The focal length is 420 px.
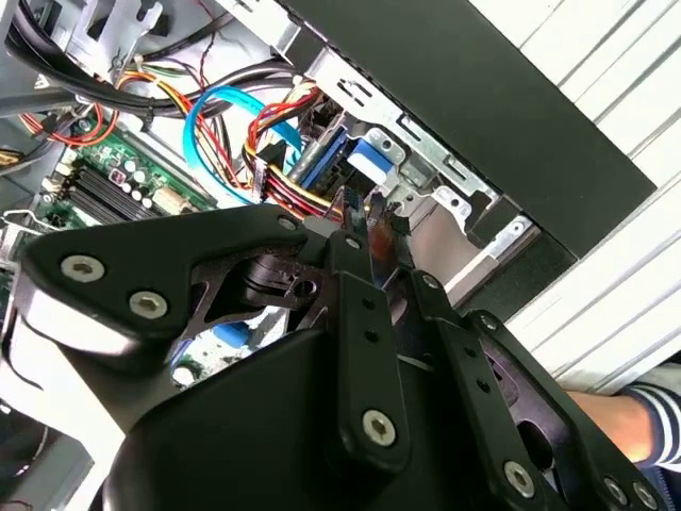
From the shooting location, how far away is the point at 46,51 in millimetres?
209

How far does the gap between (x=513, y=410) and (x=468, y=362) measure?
0.027 metres

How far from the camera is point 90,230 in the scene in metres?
0.076

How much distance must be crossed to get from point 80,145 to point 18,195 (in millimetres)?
97

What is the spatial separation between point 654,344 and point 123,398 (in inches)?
17.83

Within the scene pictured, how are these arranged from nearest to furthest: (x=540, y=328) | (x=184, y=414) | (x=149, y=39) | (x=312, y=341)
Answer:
(x=184, y=414)
(x=312, y=341)
(x=149, y=39)
(x=540, y=328)

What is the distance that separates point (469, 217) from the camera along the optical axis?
17.1 cm

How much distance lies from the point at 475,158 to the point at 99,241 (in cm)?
12.2

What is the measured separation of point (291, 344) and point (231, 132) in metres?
0.258

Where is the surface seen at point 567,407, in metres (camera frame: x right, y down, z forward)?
(0.053, 0.036, 0.097)

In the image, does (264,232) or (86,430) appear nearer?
(86,430)

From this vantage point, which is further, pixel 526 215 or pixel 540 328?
pixel 540 328

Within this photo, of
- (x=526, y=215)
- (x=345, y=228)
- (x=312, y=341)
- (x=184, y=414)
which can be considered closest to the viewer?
(x=184, y=414)

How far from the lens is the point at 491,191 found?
0.520 ft

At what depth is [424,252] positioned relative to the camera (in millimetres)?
288

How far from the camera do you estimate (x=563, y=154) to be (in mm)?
146

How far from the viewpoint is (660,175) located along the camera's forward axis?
32.0 centimetres

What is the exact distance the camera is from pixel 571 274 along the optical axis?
360mm

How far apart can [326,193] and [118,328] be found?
12.6 cm

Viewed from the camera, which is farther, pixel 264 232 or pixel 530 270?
pixel 530 270

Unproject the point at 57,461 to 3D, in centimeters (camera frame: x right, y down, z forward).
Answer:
(-23.8, 17.6, 35.3)

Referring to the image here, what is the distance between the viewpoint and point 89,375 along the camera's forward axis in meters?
0.065

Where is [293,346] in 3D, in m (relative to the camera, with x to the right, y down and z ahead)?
(-0.009, 0.018, 0.082)
